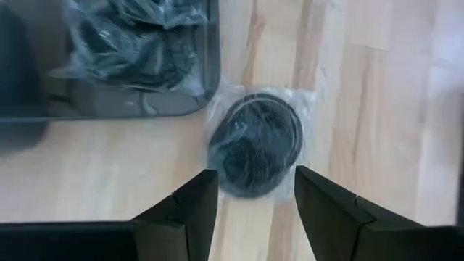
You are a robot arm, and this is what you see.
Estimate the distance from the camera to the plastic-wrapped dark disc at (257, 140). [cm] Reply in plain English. The plastic-wrapped dark disc at (257, 140) lies at roughly 21.2 cm from the camera.
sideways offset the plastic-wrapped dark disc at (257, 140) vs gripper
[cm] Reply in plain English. With respect to the gripper tips, the lateral displacement of the plastic-wrapped dark disc at (257, 140) is 1.0 cm to the right.
